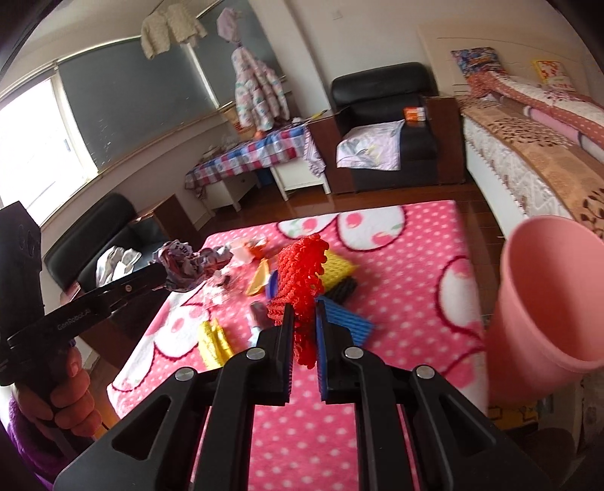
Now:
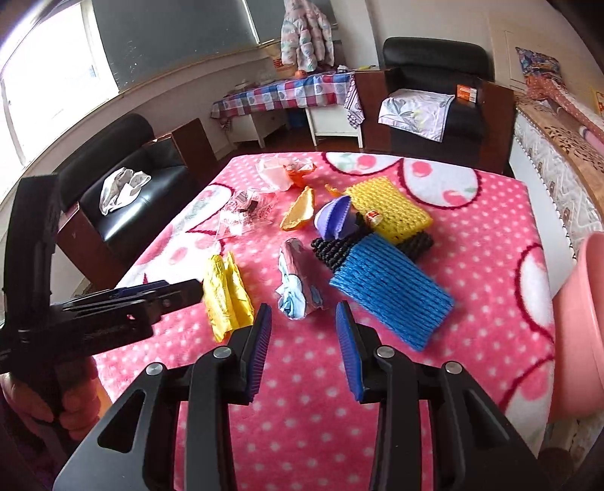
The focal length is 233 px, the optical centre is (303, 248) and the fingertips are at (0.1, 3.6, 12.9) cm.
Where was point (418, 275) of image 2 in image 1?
[342, 312]
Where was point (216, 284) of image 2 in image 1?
[207, 341]
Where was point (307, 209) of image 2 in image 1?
[265, 276]
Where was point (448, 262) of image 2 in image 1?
[372, 296]
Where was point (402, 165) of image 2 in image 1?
[338, 221]
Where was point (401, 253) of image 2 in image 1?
[328, 299]
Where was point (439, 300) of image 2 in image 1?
[360, 327]
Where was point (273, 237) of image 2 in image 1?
[244, 302]
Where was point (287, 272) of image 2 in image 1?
[252, 326]
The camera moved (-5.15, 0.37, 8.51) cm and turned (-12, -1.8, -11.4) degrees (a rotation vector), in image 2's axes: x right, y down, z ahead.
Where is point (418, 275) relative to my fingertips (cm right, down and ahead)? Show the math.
Match in image 1: (342, 312)
Lens distortion: too large to triangulate
Estimated depth ≈ 16.5 cm
Right of the camera ≈ 9.0 cm
Down from the camera ≈ 2.1 cm
Offset = (right, down, depth) − fingertips = (9.0, 2.1, 16.5) − (0.1, 3.6, 12.9) = (8.9, -1.5, 3.6) cm
Is that point where the fingertips would close? no
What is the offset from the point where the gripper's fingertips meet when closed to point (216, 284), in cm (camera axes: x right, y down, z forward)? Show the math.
Match in image 1: (207, 341)
Lens distortion: too large to triangulate
Estimated depth ≈ 20.5 cm
Right of the camera ≈ -8.2 cm
Down from the camera ≈ 3.3 cm
Offset = (right, down, depth) − fingertips = (-8.2, 3.3, 20.5) − (0.1, 3.6, 12.9) = (-8.3, -0.3, 7.6) cm
Is that point where the fingertips would close? no
